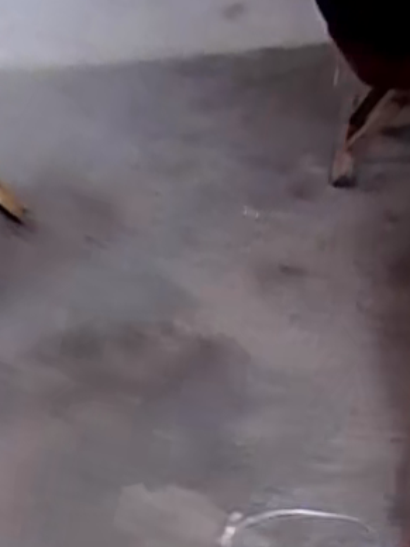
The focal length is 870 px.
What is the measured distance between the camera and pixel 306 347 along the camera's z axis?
1197 millimetres

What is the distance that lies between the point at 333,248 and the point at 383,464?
42.7 cm

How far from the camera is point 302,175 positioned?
1.539 metres

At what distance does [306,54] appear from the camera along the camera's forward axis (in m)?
1.961

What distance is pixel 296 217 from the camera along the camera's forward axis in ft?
4.752

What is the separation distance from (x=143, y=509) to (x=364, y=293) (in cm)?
47.9

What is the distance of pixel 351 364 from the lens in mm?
1138

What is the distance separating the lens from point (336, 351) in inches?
45.90

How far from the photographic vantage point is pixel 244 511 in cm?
95.1

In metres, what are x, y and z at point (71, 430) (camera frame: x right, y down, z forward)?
(-0.170, 0.199, 1.092)

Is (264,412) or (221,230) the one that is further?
(221,230)

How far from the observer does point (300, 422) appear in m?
1.076

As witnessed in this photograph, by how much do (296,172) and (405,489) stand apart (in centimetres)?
72.5

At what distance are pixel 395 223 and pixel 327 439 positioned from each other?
0.486 metres

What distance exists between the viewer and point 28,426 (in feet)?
3.604

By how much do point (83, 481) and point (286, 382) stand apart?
0.984 feet

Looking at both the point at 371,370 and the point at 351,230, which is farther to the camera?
the point at 351,230

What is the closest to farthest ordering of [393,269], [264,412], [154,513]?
[154,513] < [264,412] < [393,269]

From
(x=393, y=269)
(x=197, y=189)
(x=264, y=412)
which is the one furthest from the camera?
(x=197, y=189)

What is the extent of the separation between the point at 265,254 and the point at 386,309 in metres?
0.218

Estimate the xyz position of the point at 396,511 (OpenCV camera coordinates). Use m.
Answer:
(0.213, 0.262, 0.939)

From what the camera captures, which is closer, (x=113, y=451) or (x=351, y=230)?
(x=113, y=451)

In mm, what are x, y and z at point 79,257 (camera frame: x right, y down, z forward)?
(-196, -23, 1386)
